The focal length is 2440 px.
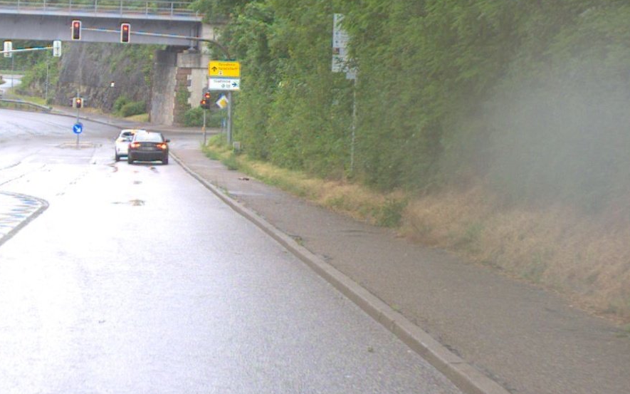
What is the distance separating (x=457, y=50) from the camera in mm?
37277

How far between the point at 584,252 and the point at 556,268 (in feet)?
3.17

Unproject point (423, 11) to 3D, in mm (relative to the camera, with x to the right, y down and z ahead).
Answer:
(1733, -2928, 38949)

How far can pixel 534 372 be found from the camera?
48.6 ft

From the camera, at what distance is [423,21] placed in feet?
137

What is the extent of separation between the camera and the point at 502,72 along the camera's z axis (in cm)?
3521

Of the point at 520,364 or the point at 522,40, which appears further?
the point at 522,40

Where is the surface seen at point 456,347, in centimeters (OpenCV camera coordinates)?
(92, 97, 1600)

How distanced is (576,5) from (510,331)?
1221 cm

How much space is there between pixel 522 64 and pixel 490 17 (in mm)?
828

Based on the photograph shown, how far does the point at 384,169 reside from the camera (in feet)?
167

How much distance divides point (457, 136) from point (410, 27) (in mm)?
4100

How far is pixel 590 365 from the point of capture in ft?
51.3

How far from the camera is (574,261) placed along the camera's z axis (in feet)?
81.7

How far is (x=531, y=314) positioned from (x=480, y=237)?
1282 cm

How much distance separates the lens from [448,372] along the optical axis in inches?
603

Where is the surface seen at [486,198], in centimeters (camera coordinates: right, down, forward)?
(247, 2, 3541)

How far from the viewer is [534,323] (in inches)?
738

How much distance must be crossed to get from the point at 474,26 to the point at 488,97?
116 cm
